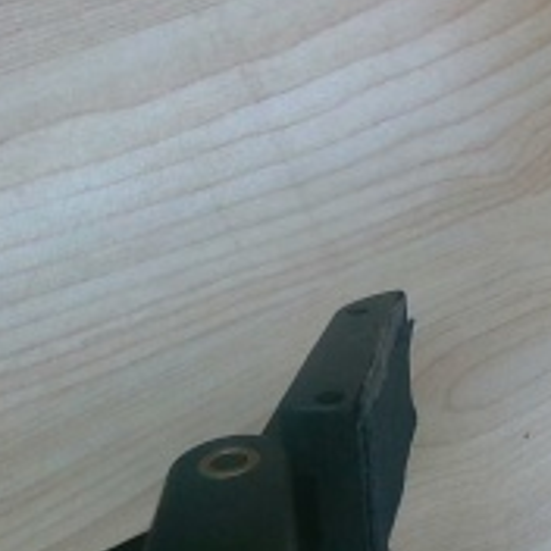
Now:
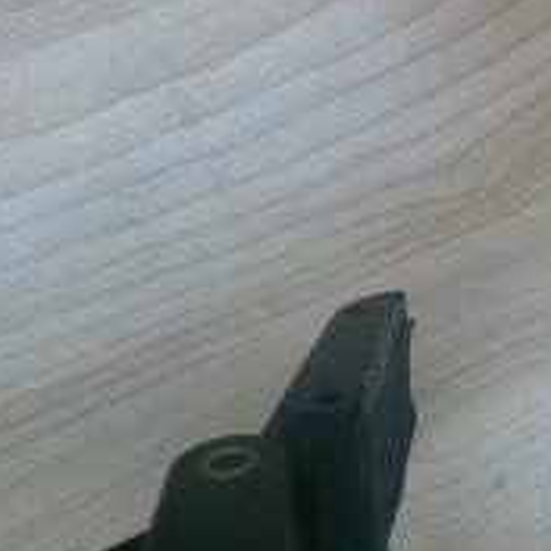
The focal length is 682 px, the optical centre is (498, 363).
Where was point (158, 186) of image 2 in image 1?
[228, 155]
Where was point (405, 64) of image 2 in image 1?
[450, 54]
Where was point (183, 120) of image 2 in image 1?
[252, 98]
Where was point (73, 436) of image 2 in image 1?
[145, 373]
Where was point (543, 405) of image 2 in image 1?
out of view
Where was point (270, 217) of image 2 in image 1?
[326, 185]
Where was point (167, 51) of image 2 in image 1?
[241, 39]
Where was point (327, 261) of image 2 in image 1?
[375, 226]
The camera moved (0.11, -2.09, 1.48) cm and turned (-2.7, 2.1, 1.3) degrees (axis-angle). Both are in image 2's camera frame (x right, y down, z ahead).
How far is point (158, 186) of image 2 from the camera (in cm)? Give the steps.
Same point in image 1: (228, 155)
Lens distortion: small
Corrected for the turn = (228, 155) rotated by (2.7, -2.1, -1.3) degrees = (189, 122)
Shift in y = 122 - 186 = -64 px
Pixels from centre = 122 - 363 = -241 px
Depth = (focal length · move down - pixels from centre · move ahead) / shift = (682 · (-2.09) - (-241) · 1.48) / (-64) = (-1425.38 - (-356.68)) / (-64) = -1068.7 / (-64) = 16.7 cm
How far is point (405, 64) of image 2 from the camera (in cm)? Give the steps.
Same point in image 1: (450, 54)
Lens distortion: small
Corrected for the turn = (450, 54) rotated by (2.7, -2.1, -1.3) degrees = (416, 15)
Shift in y = 15 - 64 = -49 px
Pixels from centre = 15 - 363 = -348 px
Depth = (focal length · move down - pixels from centre · move ahead) / shift = (682 · (-2.09) - (-348) · 1.48) / (-49) = (-1425.38 - (-515.04)) / (-49) = -910.34 / (-49) = 18.6 cm
